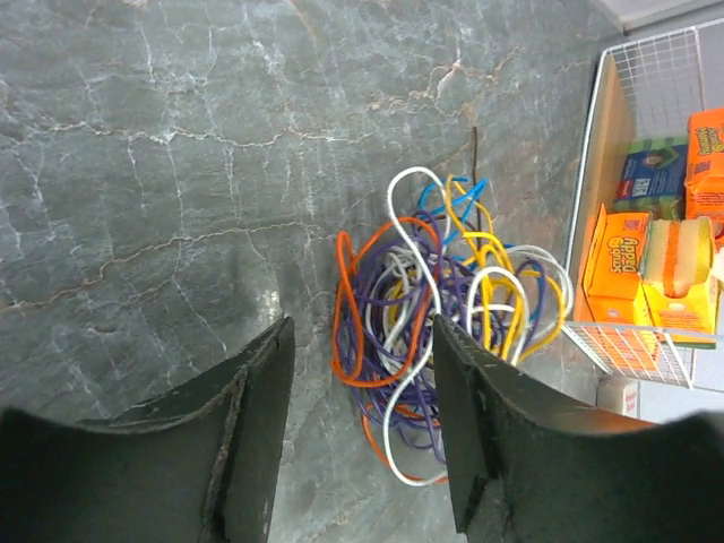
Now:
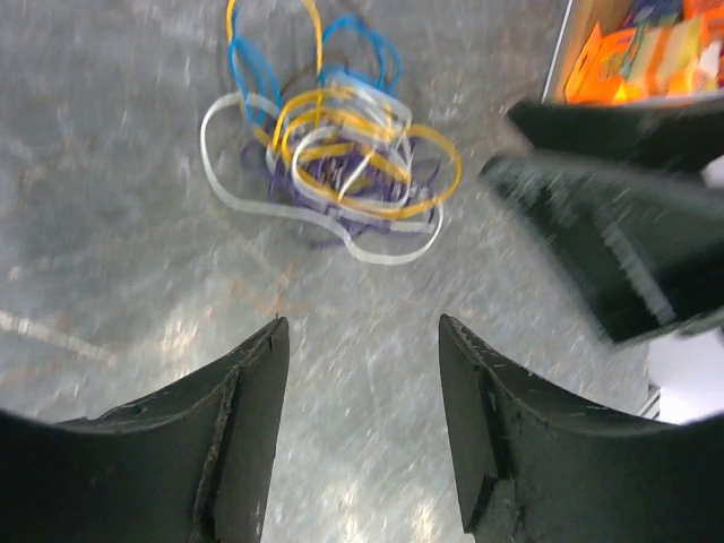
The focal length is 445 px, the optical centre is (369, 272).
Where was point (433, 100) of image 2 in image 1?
hidden
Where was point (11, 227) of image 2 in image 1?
out of view
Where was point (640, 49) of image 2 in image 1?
[652, 243]
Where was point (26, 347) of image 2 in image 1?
out of view
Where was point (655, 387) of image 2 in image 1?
hidden
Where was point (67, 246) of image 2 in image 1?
out of view
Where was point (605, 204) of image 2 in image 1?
out of view
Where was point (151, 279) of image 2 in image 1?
out of view
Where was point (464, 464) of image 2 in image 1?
on the gripper
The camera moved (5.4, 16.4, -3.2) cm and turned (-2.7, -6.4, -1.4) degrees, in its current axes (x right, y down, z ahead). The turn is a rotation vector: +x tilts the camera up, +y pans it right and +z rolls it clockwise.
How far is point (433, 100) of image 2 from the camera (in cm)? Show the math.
Same point in image 1: hidden, so can't triangulate
Estimated depth: about 30.6 cm
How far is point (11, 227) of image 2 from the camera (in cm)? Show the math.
Same point in image 1: out of view, so can't triangulate
Estimated depth: about 16.0 cm
